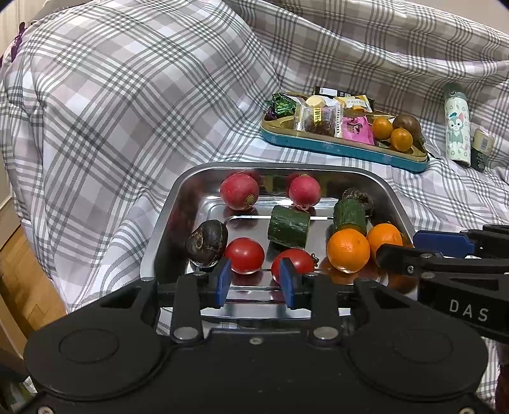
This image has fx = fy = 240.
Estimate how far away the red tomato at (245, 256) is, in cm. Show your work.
Real size ≈ 3.2 cm
Edge pixels: (236, 238), (254, 272)
Size in the image = √((254 − 236)² + (272 − 238)²) = 38 px
Distance = focal length × real size ÷ size in the image = 240 × 3.2 ÷ 38 = 20.2 cm
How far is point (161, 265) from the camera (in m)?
0.185
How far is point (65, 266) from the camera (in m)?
0.194
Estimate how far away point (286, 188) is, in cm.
28.2
